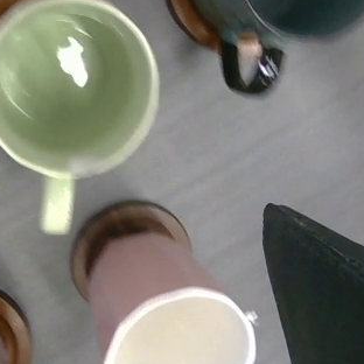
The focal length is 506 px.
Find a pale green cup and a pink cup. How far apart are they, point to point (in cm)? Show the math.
Pale green cup: pixel (68, 86), depth ≈ 32.9 cm
Pink cup: pixel (176, 355), depth ≈ 28.1 cm
Difference in the image plane ≈ 16.9 cm
Depth difference = 32.9 - 28.1 = 4.8 cm
Straight-line distance = sqrt(difference in the image plane^2 + depth difference^2) = sqrt(16.9^2 + 4.8^2) = 17.6 cm
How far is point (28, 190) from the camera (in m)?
0.349
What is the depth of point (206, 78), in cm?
35.9
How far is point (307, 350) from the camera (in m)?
0.112
